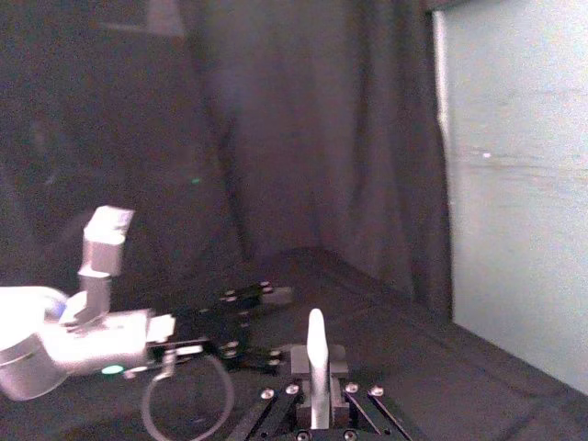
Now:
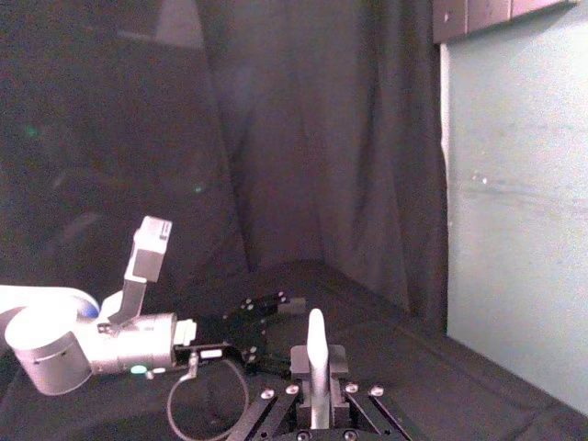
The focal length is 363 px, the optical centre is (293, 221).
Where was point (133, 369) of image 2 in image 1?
[106, 370]
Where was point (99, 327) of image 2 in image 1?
[67, 327]
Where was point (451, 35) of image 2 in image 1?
[444, 2]
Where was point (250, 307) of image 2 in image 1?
[232, 299]
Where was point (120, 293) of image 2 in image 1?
[85, 290]
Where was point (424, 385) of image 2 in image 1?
[422, 374]
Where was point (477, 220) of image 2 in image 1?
[480, 198]
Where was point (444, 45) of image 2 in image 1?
[437, 12]
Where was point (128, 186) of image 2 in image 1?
[113, 180]
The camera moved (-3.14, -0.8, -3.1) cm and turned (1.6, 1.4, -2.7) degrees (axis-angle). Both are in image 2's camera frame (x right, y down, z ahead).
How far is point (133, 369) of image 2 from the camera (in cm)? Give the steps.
Same point in image 1: (106, 370)
Lens distortion: small
Without the rotation = (106, 370) rotated by (-1.6, -1.4, 2.7) degrees = (85, 375)
Disparity in x = 85 - 133 = -48 px
Pixels from centre = 85 - 293 = -208 px
Depth = (focal length · move right - pixels from centre · move ahead) / disparity = (363 · (-3.14) - (-208) · (-3.1)) / (-48) = (-1139.82 - 644.8) / (-48) = -1784.62 / (-48) = 37.2 cm
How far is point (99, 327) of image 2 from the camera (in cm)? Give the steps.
Same point in image 1: (67, 327)
Lens distortion: small
Without the rotation = (67, 327) rotated by (-1.6, -1.4, 2.7) degrees = (47, 329)
Disparity in x = 47 - 99 = -52 px
Pixels from centre = 47 - 293 = -246 px
Depth = (focal length · move right - pixels from centre · move ahead) / disparity = (363 · (-3.14) - (-246) · (-3.1)) / (-52) = (-1139.82 - 762.6) / (-52) = -1902.42 / (-52) = 36.6 cm
